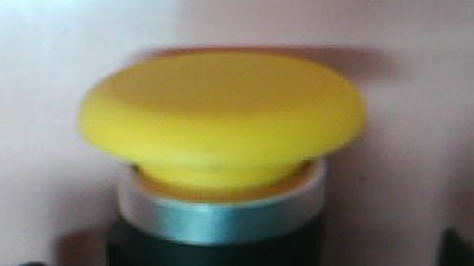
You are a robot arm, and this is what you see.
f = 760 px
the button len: 38mm
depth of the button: 91mm
